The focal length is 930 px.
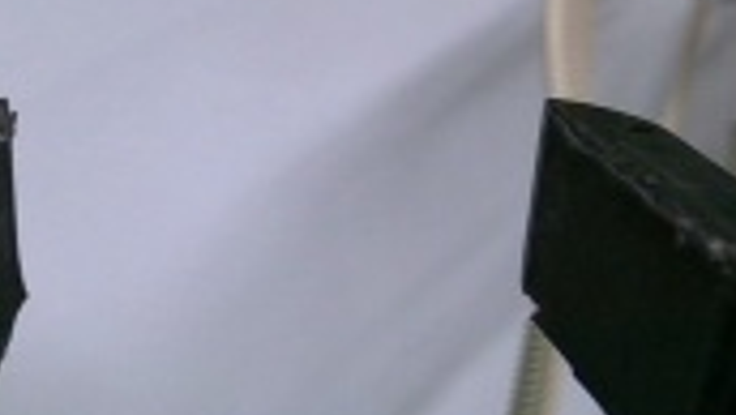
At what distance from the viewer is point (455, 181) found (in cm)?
33.8

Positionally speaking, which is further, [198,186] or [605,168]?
[198,186]

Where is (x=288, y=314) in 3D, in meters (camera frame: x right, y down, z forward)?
(-0.025, 0.033, 0.286)

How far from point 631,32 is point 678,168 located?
0.339 metres

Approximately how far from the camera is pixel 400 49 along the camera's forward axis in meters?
0.378

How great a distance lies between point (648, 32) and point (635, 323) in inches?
13.80

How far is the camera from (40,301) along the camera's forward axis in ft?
0.879

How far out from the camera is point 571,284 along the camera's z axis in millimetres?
104

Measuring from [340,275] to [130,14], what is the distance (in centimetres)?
14.3

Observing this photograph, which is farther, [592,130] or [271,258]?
[271,258]

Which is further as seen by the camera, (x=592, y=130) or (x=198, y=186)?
(x=198, y=186)

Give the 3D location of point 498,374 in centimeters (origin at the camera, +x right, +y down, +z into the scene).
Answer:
(3.7, 5.0, 29.0)

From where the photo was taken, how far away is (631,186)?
9.3cm

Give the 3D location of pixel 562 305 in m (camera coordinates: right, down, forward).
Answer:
(0.020, 0.011, 0.106)

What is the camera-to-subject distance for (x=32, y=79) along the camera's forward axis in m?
0.325

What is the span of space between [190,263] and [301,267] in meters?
0.036

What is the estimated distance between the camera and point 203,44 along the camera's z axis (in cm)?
35.5

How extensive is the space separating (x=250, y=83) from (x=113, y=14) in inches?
2.54

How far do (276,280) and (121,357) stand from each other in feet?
0.182

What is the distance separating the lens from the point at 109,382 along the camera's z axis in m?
0.257

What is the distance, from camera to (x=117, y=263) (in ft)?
0.929
